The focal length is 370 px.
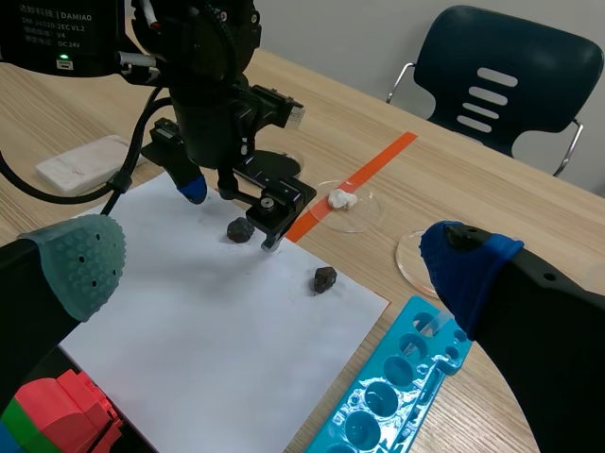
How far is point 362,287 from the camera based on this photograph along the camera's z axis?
36.3 centimetres

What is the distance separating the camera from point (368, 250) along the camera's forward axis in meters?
0.400

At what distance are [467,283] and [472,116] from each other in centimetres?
122.0

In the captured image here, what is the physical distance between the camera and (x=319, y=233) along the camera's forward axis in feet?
1.339

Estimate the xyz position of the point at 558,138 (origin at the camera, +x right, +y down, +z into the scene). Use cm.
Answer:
(75.6, -26.2, 110.6)

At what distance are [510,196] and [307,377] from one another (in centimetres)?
39.0

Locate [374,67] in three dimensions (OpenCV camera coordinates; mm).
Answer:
(220, -523, 1224)

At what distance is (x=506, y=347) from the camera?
3.35 inches

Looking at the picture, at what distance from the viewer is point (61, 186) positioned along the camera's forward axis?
0.386m

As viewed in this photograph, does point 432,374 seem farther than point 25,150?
No

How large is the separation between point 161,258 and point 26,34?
0.697 ft

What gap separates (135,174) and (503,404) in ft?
1.443

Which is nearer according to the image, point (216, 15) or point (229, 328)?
point (216, 15)

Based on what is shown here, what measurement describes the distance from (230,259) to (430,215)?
0.250m

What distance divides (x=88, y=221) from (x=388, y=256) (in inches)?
13.32

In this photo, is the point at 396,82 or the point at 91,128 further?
the point at 396,82

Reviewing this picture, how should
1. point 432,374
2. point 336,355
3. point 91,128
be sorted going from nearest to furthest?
point 432,374 < point 336,355 < point 91,128

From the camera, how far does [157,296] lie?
1.065 feet

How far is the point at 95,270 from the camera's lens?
0.096 meters

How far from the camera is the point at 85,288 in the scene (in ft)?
0.306

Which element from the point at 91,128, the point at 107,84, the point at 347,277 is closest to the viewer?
the point at 347,277

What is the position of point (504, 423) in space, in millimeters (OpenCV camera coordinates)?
(154, 157, 288)

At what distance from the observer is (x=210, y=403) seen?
26.9cm
